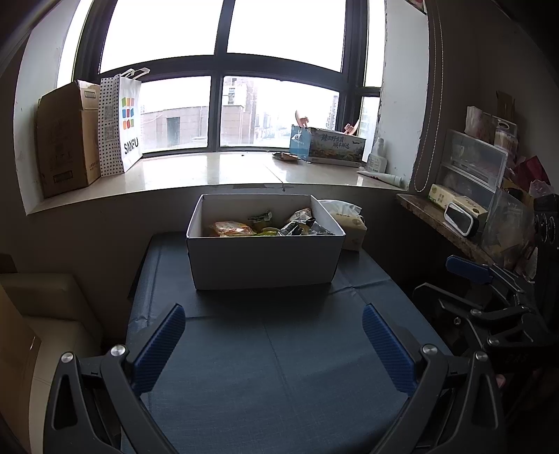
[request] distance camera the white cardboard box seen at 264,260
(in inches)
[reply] About 15.3in
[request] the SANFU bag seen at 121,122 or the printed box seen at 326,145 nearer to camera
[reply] The SANFU bag
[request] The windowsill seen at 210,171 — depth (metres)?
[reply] About 0.655m
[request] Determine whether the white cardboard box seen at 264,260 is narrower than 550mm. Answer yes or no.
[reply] Yes
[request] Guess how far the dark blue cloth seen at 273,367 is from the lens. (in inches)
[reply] About 11.1in
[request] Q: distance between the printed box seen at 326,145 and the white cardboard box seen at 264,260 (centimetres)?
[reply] About 72.1cm
